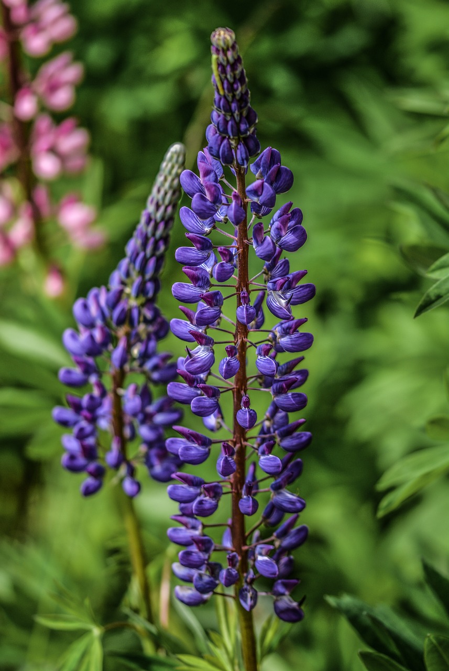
distance camera the spot at column 197, row 506
A rough figure will do. Tell me briefly.
=> That's 464 millimeters.
So how far away from us is the flower stem near column 130, row 505 in this picture? A rough figure will do. Tell me briefly.
=> I'd say 551 millimeters.
Could you check if the lupine flower spike near column 122, row 356 is closer to the camera than 700 millimeters? (yes/no)
=> Yes
Is the spot at column 34, row 413 less than 900 millimeters out from the lens? (yes/no)
=> Yes
Check which of the spot at column 430, row 215 and the spot at column 267, row 240 is farther from the camera. Tell me briefly.
=> The spot at column 430, row 215 is deeper.
If you stretched a string from the lupine flower spike near column 122, row 356 straight to the flower stem near column 130, row 505, how long would it be? A rough figure will do. Tell me briefly.
=> Looks like 88 millimeters.
